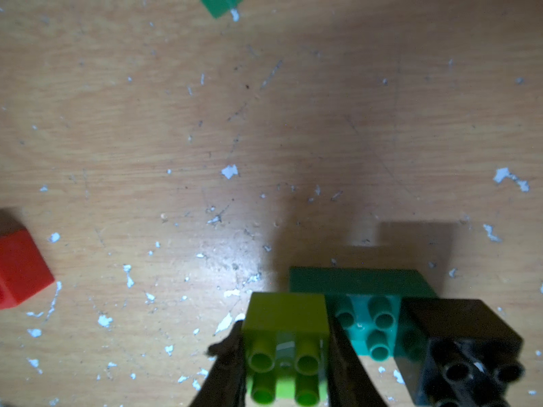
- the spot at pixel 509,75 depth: 8 centimeters.
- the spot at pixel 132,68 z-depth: 9 centimeters.
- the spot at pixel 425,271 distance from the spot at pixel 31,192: 19 centimeters.
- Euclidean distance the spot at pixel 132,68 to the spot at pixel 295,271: 11 centimeters.
